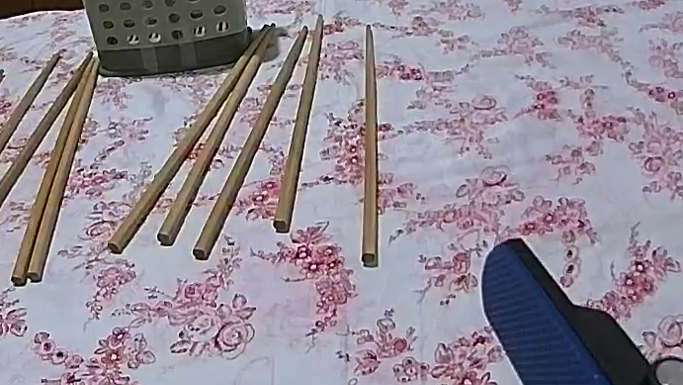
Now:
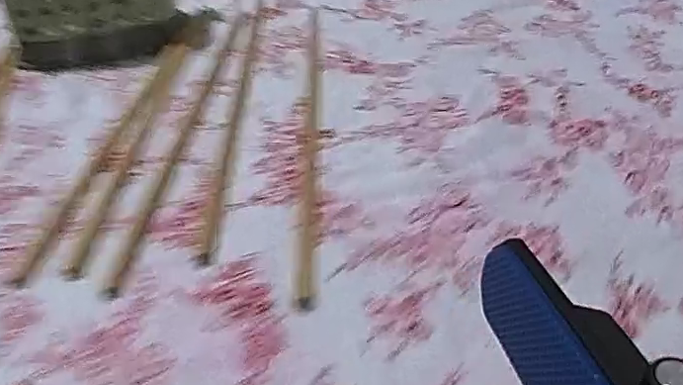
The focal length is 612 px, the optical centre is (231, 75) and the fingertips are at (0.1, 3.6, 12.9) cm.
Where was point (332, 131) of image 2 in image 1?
[389, 125]
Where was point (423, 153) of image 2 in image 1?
[468, 143]
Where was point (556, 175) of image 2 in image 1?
[583, 161]
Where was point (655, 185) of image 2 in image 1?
[670, 169]
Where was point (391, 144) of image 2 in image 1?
[440, 136]
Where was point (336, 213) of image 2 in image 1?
[393, 190]
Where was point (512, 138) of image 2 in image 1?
[545, 131]
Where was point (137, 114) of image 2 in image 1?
[216, 112]
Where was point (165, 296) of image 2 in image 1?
[248, 257]
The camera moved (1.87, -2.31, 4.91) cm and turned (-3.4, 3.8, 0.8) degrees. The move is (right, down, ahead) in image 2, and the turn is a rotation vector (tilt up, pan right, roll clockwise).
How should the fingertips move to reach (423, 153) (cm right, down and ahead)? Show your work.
In image 1: (468, 143)
Lens distortion: noticeable, but triangulation still works here
With the camera's turn undone = (468, 143) rotated by (3.4, -3.8, -0.8) degrees = (422, 102)
Disparity in y = 102 - 153 = -51 px
Pixels from centre = 102 - 75 = 27 px
Depth = (focal length · move down - pixels from centre · move ahead) / disparity = (612 · (-2.31) - 27 · 4.91) / (-51) = (-1413.72 - 132.57) / (-51) = -1546.29 / (-51) = 30.3 cm
Right of the camera ≈ 9.9 cm
Down from the camera ≈ 4.0 cm
From the fingertips = (right, down, depth) - fingertips = (9.9, 4.0, 30.3) - (0.1, 3.6, 12.9) = (9.8, 0.4, 17.4) cm
Is that point where the fingertips would close? no
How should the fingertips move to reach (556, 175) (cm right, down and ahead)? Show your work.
In image 1: (583, 161)
Lens distortion: noticeable, but triangulation still works here
With the camera's turn undone = (583, 161) rotated by (3.4, -3.8, -0.8) degrees = (530, 117)
Disparity in y = 117 - 175 = -58 px
Pixels from centre = 117 - 75 = 42 px
Depth = (focal length · move down - pixels from centre · move ahead) / disparity = (612 · (-2.31) - 42 · 4.91) / (-58) = (-1413.72 - 206.22) / (-58) = -1619.94 / (-58) = 27.9 cm
Right of the camera ≈ 16.7 cm
Down from the camera ≈ 5.2 cm
From the fingertips = (right, down, depth) - fingertips = (16.7, 5.2, 27.9) - (0.1, 3.6, 12.9) = (16.6, 1.6, 15.0) cm
Is that point where the fingertips would close? no
